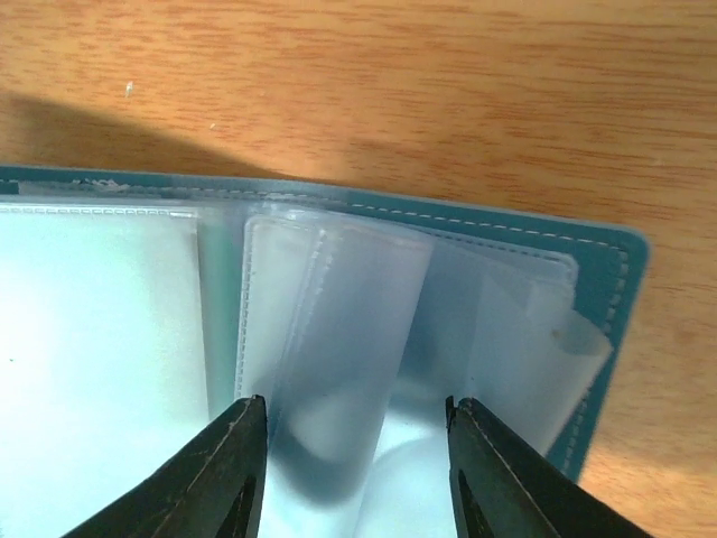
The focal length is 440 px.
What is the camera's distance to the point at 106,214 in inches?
3.70

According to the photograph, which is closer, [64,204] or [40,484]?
[64,204]

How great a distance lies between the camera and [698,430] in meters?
0.095

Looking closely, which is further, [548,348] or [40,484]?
[40,484]

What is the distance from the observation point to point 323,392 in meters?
0.097

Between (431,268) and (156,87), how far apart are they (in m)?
0.077

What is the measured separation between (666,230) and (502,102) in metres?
0.040

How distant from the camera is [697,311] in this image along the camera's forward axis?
3.45 inches

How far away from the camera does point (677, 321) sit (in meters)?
0.089

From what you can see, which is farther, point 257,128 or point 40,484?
point 40,484

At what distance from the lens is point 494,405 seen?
0.095m

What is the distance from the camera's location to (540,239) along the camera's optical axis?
0.090 meters

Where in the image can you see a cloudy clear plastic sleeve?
(337, 303)

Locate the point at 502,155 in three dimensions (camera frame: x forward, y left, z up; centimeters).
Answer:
(8.8, -3.0, 2.2)

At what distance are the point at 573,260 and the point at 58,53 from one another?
0.129 m

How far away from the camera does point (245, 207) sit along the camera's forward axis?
3.86 inches

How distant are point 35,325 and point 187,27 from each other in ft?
0.254

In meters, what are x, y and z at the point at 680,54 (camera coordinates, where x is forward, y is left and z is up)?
(0.076, -0.057, 0.037)
